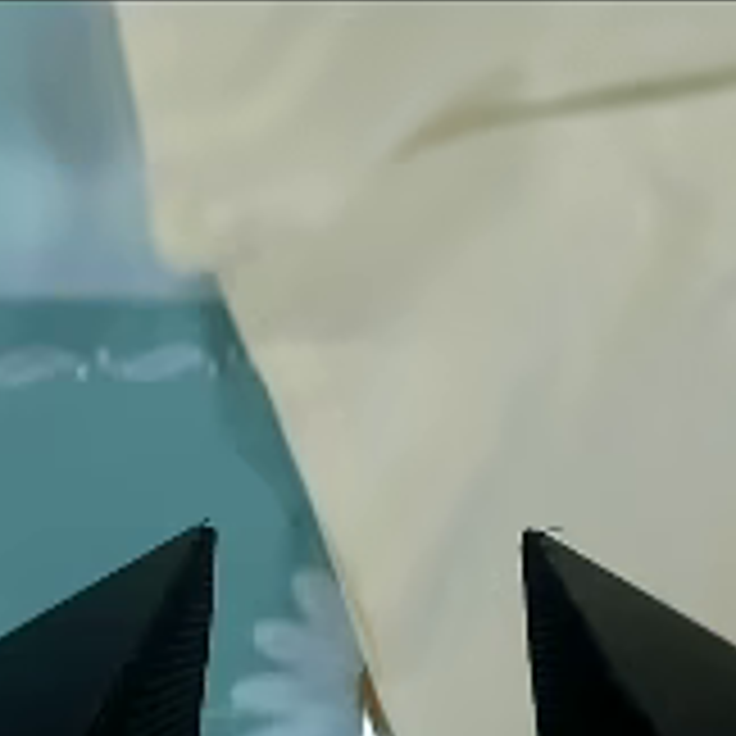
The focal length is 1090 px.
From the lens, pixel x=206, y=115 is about 10.9 inches away.
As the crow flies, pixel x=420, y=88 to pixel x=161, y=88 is 2.8 inches.
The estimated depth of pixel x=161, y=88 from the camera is 10.7 inches.
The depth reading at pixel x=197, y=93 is 10.8 inches.
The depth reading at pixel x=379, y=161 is 11.7 inches.
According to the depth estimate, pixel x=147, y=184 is 10.8 inches from the camera.
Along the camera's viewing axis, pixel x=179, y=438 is 11.4 inches out.
